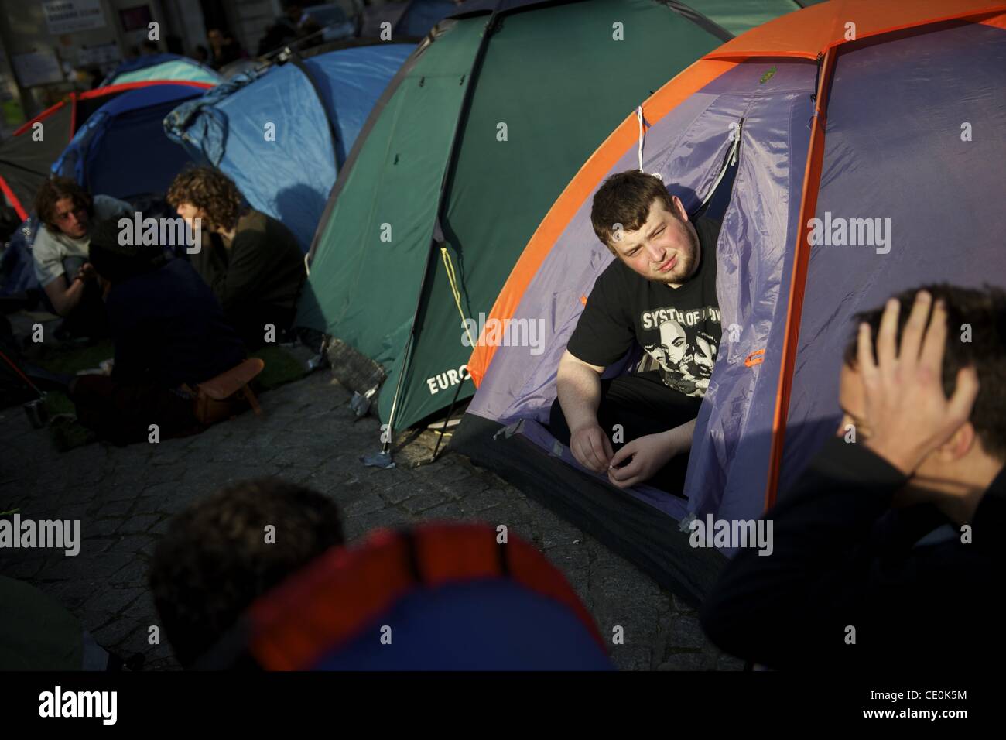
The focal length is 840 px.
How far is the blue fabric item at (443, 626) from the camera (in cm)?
105.0
